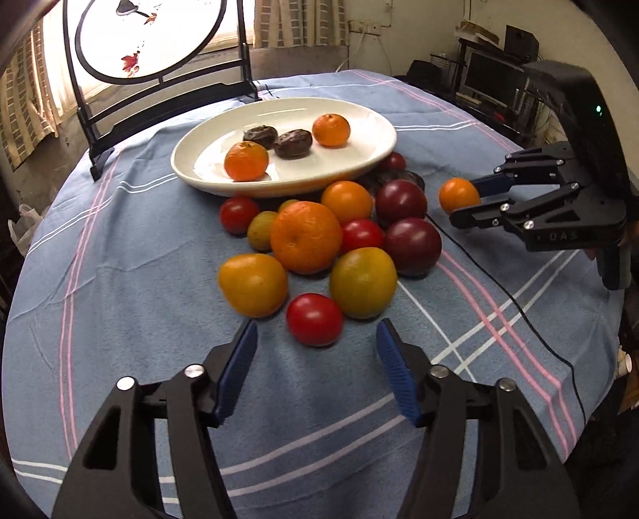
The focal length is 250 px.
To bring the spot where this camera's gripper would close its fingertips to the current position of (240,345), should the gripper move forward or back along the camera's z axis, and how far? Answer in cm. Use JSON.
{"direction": "back", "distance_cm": 3.8}

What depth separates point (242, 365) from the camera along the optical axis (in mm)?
92

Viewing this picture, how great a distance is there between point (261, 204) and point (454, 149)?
0.294 meters

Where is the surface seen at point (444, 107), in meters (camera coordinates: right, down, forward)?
(0.285, -0.344, 0.409)

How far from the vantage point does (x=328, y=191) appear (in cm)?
17.3

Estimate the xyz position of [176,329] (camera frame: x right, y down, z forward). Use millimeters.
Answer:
(-89, 43, 135)

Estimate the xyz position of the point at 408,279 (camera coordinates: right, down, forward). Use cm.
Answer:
(6.2, 1.1, 15.6)

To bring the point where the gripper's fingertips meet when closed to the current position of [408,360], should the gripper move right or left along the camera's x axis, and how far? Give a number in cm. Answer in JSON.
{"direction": "right", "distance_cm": 3.4}

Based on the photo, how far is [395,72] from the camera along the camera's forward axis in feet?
3.499

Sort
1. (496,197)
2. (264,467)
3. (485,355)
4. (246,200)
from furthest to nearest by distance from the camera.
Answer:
(496,197) → (246,200) → (485,355) → (264,467)

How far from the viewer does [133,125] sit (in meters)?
0.322

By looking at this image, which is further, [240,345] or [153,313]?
[153,313]

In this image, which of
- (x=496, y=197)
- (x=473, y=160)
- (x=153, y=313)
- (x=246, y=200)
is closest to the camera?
(x=153, y=313)

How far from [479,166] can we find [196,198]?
35.7 centimetres

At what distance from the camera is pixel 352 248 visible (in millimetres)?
154

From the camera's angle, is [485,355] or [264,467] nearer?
[264,467]

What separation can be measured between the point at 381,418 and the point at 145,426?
0.106 metres

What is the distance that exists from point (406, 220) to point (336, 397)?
0.113 metres

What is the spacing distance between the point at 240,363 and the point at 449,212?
179mm

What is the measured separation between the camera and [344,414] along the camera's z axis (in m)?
0.106

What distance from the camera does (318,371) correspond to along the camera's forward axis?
121 millimetres

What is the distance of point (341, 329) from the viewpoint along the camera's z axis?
0.413ft

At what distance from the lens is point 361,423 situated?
102mm

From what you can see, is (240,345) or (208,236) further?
(208,236)

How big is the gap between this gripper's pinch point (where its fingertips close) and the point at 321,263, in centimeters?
3.7

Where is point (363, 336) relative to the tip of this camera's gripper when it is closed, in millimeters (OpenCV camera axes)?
(27, 7, 3)
